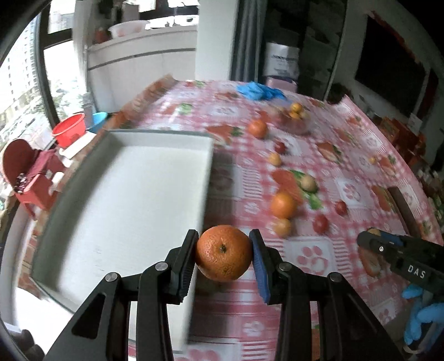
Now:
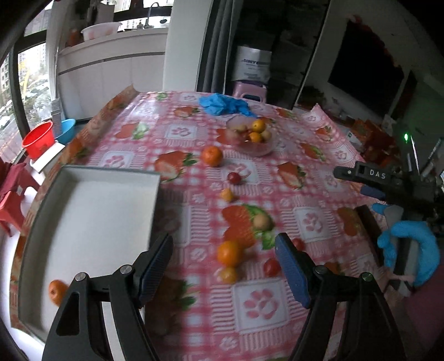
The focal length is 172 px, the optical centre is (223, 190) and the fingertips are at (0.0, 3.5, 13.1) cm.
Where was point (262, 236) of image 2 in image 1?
[309, 197]
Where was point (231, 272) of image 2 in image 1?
[284, 225]
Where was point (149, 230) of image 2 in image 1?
[203, 185]
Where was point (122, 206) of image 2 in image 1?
[173, 165]
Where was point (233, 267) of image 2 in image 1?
[288, 219]
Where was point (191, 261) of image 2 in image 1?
[245, 213]
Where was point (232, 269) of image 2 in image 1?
[286, 222]
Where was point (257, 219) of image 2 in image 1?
[305, 181]
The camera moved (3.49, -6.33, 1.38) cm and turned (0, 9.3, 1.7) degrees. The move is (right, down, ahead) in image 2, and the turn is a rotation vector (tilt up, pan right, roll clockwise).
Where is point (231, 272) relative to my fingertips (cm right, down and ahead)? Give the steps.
Same point in image 1: (284, 225)
Lens distortion: too large to triangulate
Depth by eye ≈ 19.3 cm
Right of the camera ≈ 0.9 cm
Down from the camera ≈ 10.1 cm
From the fingertips = (right, down, depth) − fingertips = (0.9, 10.1, 19.3) − (0.0, 3.5, 13.1) = (0.9, 6.6, 6.2) cm
Between the fingers? no
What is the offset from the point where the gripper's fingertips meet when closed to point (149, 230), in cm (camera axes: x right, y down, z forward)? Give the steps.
Same point in image 1: (203, 185)
Lens distortion: too large to triangulate
Depth by eye ≈ 19.0 cm
Right of the camera ≈ -9.0 cm
Down from the camera ≈ 4.9 cm
From the fingertips = (right, down, depth) − fingertips = (-9.0, 4.9, 19.0) − (0.0, 3.5, 13.1) = (-9.0, 1.4, 5.9) cm
Between the fingers? no
